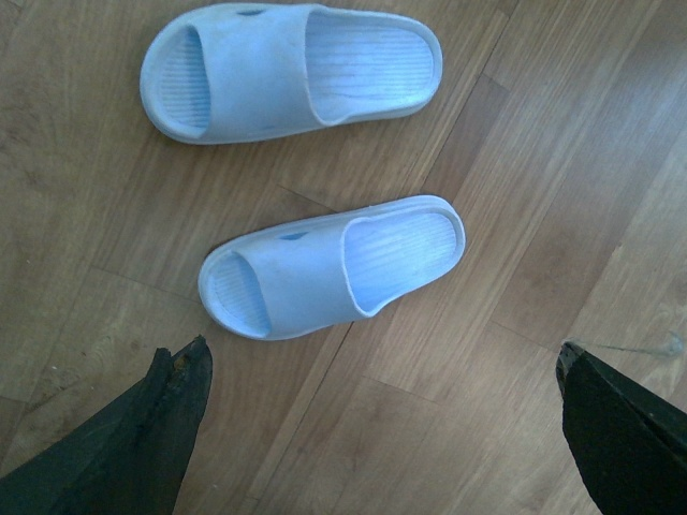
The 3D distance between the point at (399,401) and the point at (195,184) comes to 293 mm.
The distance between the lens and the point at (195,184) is 347 mm.
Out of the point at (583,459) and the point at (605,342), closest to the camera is the point at (583,459).
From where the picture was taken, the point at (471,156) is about 409 mm away.
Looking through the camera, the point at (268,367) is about 403 mm away.
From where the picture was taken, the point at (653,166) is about 469 mm away.
